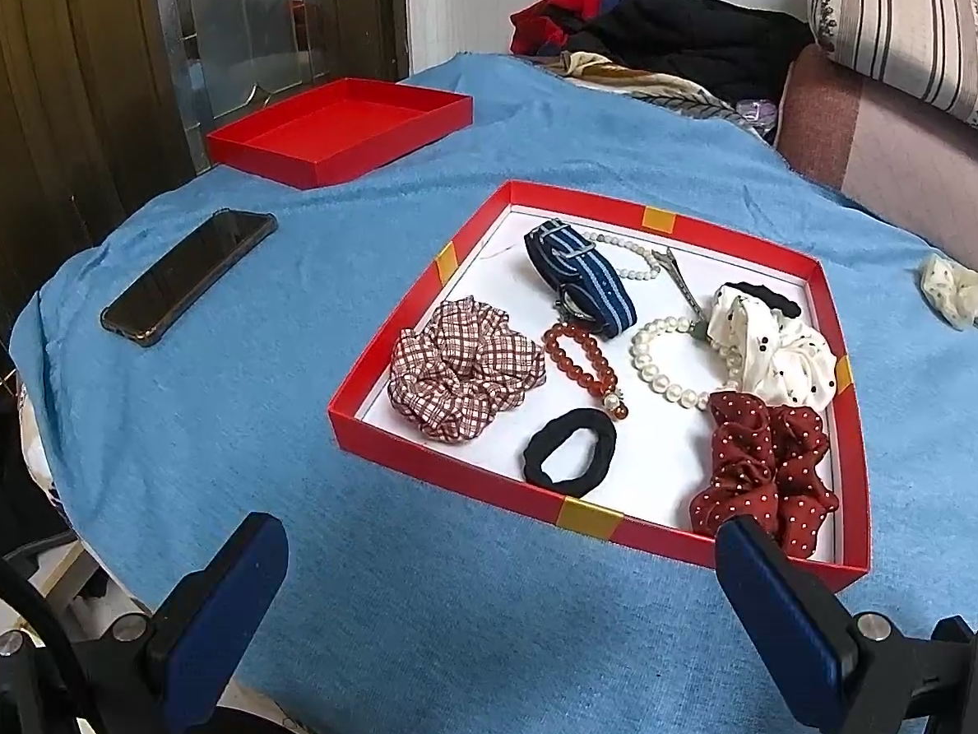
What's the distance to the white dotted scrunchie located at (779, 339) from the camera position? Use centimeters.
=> The white dotted scrunchie located at (779, 339) sits about 24.3cm away.
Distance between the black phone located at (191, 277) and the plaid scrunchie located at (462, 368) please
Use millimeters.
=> I get 240mm.
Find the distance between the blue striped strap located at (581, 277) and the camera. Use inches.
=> 10.7in from the camera.
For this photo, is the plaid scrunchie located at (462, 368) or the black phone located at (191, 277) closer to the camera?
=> The plaid scrunchie.
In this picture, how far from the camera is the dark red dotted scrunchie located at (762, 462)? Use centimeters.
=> About 20.8cm.
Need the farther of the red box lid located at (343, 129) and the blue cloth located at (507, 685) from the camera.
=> Probably the red box lid.
